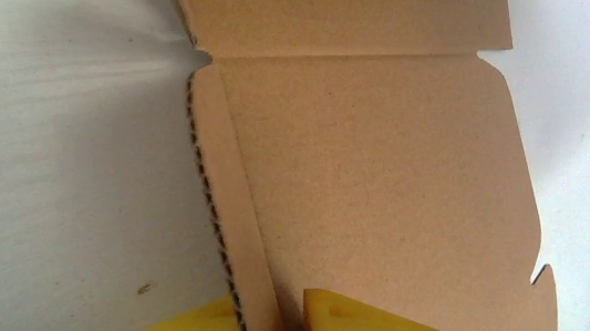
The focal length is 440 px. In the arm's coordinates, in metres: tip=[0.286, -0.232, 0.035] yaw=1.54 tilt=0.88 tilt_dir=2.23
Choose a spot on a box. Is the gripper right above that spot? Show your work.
Box: at (362, 163)
Spot straight below the gripper: (237, 289)
Gap right in the picture ≈ 0.047 m
Gap up in the picture ≈ 0.031 m
Picture right, in the arm's axes = (cos(yaw), sin(yaw)) = (cos(1.54), sin(1.54)) = (0.031, 1.000)
Picture up, in the arm's axes = (-sin(yaw), cos(yaw)) = (-1.000, 0.031)
Move = gap right × picture right + gap up × picture up = 0.047 × (0.031, 1.000) + 0.031 × (-1.000, 0.031) = (-0.030, 0.048) m
New position = tip + move = (0.286, -0.232) + (-0.030, 0.048) = (0.256, -0.184) m
Distance to move = √((-0.030)² + 0.048²) = 0.057 m
Lined up (within 0.02 m)? 0.057 ≥ 0.02, so no
